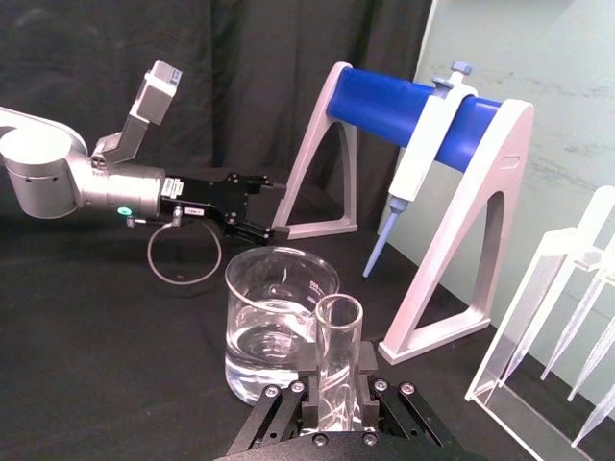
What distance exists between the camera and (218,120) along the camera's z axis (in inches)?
33.38

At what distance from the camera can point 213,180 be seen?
0.819m

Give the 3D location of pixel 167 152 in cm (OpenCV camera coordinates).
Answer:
(-30.6, -17.4, 83.0)

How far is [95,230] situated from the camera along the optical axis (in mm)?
556

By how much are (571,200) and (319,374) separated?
709 mm

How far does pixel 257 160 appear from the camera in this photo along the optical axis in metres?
0.929

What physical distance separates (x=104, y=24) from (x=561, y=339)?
828 millimetres

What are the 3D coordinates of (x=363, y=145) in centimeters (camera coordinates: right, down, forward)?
(14.6, -22.1, 97.2)

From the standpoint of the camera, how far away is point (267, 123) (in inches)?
35.04

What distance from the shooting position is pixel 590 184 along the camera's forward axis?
634 millimetres

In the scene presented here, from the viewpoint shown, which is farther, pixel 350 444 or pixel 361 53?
pixel 361 53

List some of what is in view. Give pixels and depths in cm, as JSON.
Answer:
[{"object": "test tube", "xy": [335, 358], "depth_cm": 13.1}]

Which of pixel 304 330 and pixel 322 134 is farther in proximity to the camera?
pixel 322 134

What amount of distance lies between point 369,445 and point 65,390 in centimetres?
33.4

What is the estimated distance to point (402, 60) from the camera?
89.2cm

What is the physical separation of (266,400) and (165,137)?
2.588 feet

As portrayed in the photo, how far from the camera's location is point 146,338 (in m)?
0.391

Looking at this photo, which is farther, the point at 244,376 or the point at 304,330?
the point at 244,376
